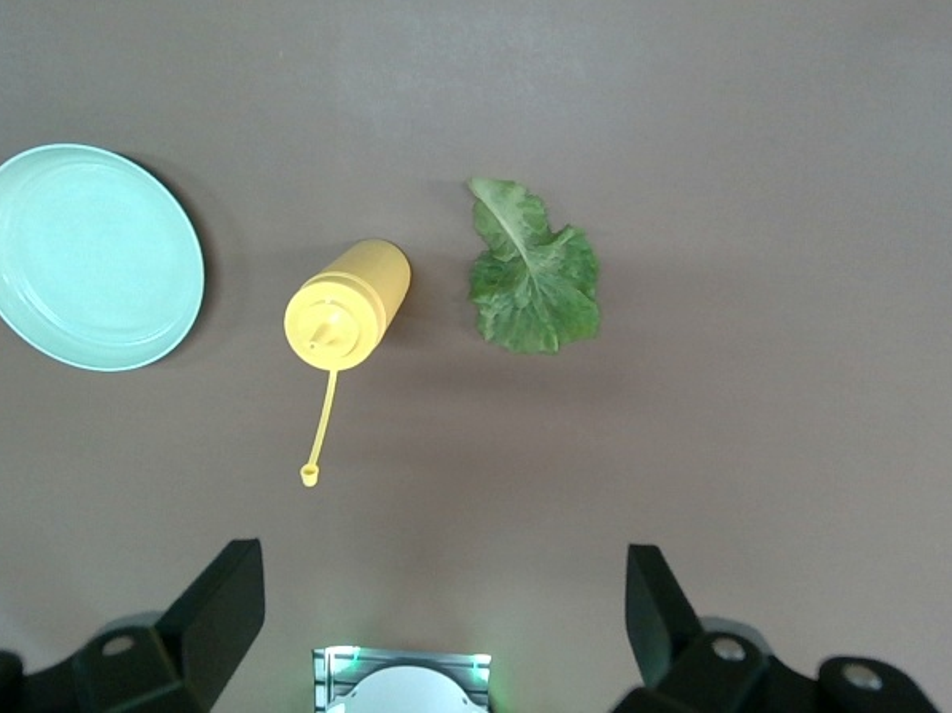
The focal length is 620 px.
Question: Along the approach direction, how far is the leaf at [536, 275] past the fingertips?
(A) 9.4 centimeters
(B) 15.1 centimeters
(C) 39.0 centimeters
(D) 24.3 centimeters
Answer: C

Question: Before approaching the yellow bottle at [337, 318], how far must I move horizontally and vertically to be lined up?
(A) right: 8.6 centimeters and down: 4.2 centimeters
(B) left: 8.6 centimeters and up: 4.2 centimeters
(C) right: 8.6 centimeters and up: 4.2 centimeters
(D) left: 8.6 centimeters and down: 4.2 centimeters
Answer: B

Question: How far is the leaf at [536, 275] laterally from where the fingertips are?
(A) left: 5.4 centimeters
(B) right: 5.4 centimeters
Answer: B

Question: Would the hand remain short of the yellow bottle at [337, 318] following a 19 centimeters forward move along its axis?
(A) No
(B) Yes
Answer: B

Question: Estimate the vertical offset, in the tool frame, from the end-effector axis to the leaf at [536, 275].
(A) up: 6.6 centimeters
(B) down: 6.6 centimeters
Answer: A

